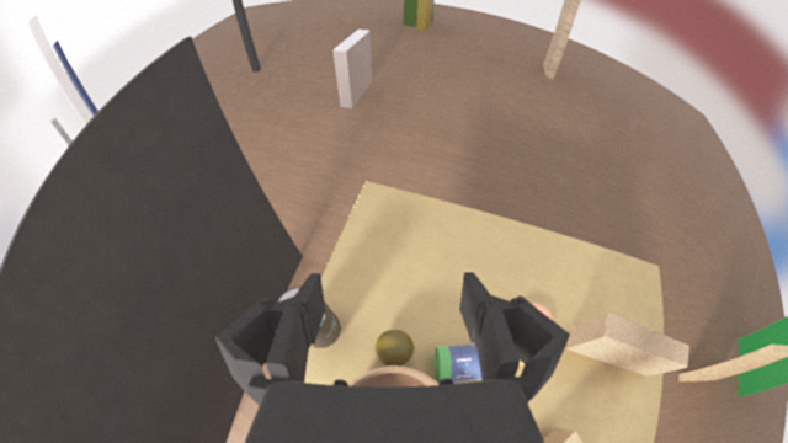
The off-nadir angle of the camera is 32°.
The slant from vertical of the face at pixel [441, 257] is 90°.
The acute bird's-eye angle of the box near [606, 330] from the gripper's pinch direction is 27°.
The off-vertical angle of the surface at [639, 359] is 0°.
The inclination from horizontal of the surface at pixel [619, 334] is 1°.
